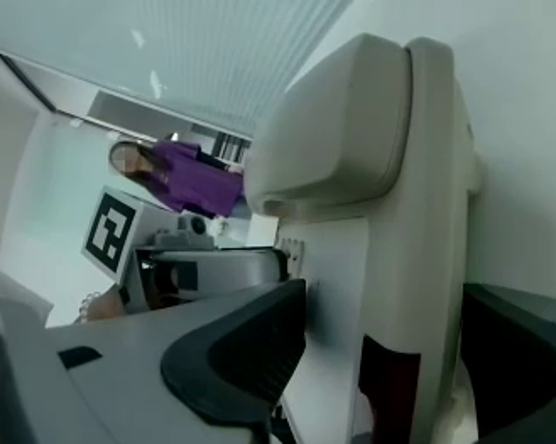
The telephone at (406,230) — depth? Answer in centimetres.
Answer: about 5.8 cm
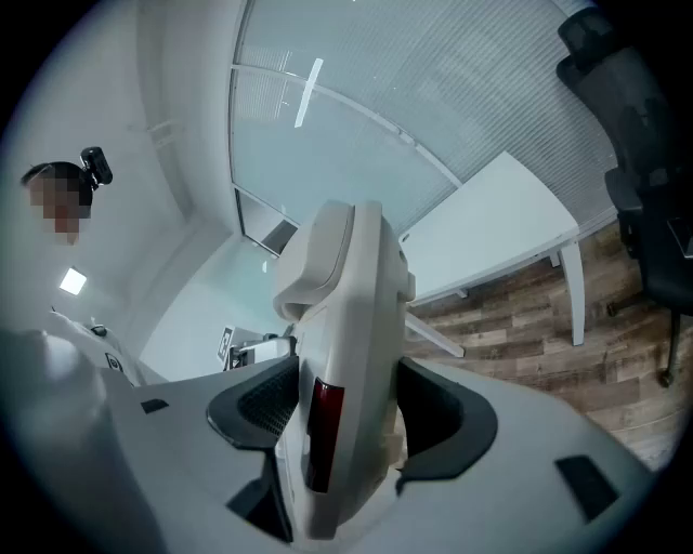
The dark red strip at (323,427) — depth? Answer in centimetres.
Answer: about 6.6 cm
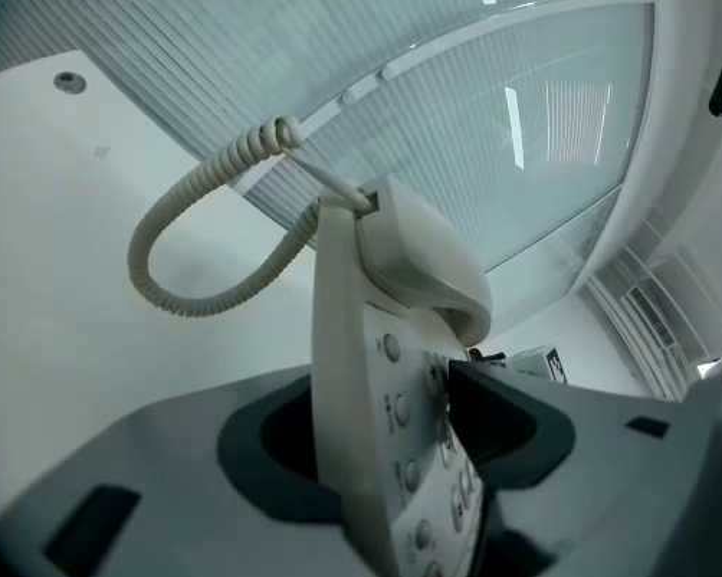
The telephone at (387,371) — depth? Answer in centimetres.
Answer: about 6.6 cm
